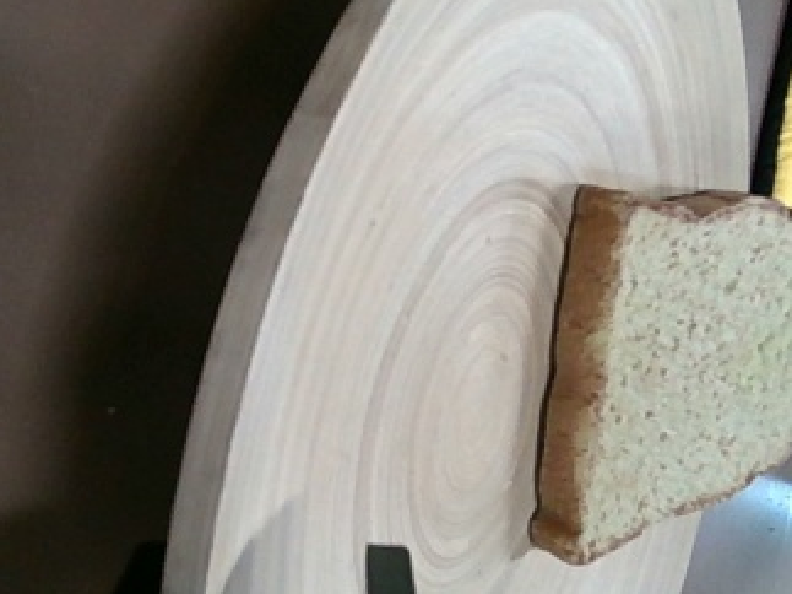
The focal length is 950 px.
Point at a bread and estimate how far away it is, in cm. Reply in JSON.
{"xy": [687, 354], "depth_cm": 31.5}
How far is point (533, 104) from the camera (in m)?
0.25
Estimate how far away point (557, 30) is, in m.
0.24
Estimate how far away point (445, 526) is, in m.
0.26
